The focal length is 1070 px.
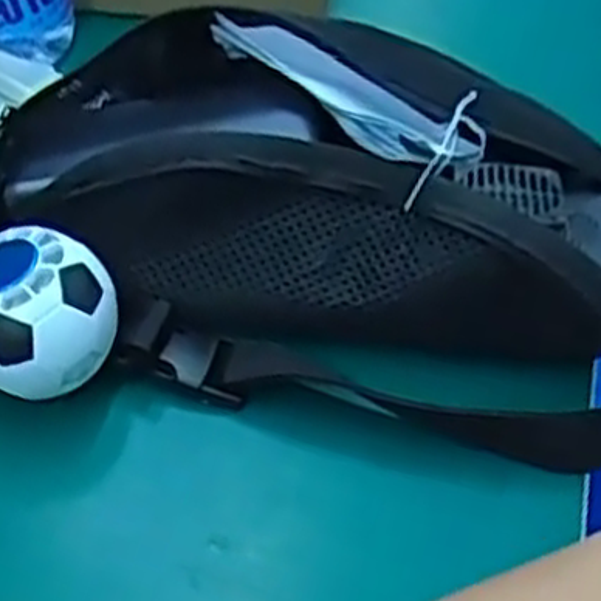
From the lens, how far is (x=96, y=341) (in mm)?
390

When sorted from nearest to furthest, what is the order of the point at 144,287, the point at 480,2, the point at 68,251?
the point at 68,251 → the point at 144,287 → the point at 480,2

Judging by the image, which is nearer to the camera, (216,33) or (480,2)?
(216,33)

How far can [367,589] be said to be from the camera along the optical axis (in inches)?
14.54

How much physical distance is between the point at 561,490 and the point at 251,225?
0.157 m

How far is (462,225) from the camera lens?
412 mm

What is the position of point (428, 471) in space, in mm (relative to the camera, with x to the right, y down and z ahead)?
(49, 66, 413)

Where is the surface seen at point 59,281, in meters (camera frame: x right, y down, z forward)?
(-0.086, -0.007, 0.382)

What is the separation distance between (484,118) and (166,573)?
223 mm

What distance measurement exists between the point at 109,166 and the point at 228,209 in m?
0.049

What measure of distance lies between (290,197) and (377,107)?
63 mm

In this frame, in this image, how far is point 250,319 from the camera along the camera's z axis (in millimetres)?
434

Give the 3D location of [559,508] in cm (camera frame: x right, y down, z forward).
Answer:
(9.6, 7.8, 40.4)

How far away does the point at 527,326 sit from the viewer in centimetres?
42.9

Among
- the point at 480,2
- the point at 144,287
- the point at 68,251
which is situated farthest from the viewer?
the point at 480,2

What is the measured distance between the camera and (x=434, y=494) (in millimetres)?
402

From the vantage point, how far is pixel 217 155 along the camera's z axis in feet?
1.369

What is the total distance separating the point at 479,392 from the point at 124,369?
147mm

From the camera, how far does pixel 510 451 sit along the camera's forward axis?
16.22 inches

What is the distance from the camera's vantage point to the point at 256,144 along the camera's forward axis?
422 millimetres

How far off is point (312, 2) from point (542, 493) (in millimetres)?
340

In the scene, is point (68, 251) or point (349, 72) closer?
point (68, 251)
